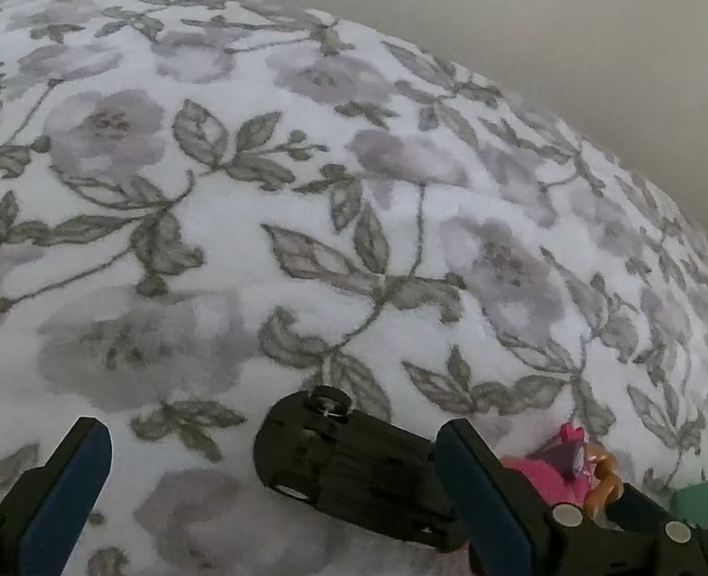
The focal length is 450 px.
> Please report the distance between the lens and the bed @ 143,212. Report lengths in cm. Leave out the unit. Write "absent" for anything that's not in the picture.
17.0
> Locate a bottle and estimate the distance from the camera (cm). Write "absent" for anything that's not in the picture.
absent
